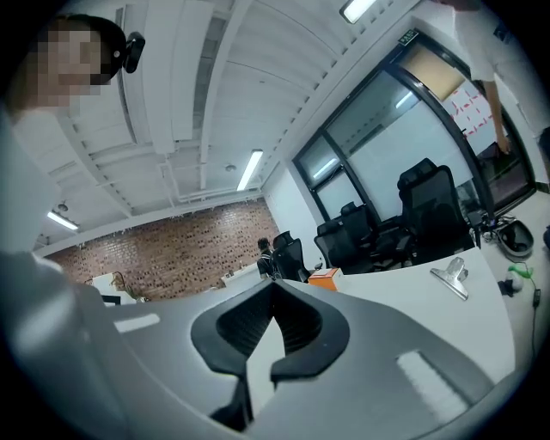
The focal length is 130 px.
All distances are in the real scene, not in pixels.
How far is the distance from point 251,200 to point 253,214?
0.415 m

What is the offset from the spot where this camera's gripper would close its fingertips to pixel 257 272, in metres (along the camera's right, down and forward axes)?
(-0.352, 1.099, 2.296)

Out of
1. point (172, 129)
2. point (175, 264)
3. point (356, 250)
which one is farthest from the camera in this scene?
point (175, 264)

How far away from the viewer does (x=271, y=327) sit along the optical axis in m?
0.410

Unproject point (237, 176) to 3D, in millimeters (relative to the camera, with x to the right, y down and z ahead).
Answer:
(-921, -919, 2999)

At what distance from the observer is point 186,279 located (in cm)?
209.9

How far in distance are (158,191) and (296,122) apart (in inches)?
116.56

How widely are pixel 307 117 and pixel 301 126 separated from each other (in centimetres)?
20.0

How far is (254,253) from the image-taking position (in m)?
2.970

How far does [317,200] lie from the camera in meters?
2.589

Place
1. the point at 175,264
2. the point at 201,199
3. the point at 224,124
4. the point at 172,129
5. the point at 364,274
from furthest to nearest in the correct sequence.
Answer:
the point at 201,199
the point at 175,264
the point at 224,124
the point at 172,129
the point at 364,274

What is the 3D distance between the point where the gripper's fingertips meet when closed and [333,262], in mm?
1701

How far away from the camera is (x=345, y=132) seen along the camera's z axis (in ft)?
5.979

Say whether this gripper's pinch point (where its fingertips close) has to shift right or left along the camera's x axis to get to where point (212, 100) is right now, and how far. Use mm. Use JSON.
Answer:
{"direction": "left", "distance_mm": 680}

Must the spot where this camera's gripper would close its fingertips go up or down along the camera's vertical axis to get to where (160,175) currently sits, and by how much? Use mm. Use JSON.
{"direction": "up", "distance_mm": 598}

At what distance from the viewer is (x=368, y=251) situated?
1261 millimetres

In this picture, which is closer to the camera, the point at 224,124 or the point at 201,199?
the point at 224,124

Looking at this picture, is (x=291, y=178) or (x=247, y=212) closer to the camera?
(x=291, y=178)

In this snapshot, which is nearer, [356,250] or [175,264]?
[356,250]

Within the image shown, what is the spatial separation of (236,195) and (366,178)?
287.9cm

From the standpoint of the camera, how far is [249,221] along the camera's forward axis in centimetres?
324.2

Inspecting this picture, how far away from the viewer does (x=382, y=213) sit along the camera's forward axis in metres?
1.672

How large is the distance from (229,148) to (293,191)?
1505mm

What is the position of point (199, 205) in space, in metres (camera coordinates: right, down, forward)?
(-1.724, -0.196, 2.692)

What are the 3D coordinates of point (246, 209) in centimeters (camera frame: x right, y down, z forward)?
(-77.0, -13.7, 333.0)

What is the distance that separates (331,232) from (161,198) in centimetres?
332.4

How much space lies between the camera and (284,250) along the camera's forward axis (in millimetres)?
1486
